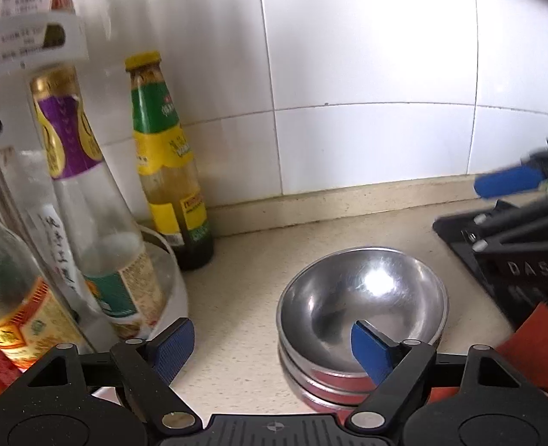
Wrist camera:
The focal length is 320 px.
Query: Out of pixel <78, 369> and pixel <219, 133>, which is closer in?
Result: Pixel <78, 369>.
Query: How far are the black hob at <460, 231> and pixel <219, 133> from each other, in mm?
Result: About 365 millimetres.
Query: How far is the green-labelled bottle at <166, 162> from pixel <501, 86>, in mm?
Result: About 532 millimetres.
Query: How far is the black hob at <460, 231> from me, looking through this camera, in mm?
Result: About 412 millimetres.
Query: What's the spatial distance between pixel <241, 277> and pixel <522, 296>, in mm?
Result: About 350 millimetres.
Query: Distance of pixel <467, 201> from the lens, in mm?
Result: About 489 millimetres.
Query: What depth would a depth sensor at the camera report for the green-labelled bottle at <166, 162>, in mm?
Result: About 327 millimetres.
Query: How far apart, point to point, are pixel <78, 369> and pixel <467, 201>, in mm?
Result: About 579 millimetres.
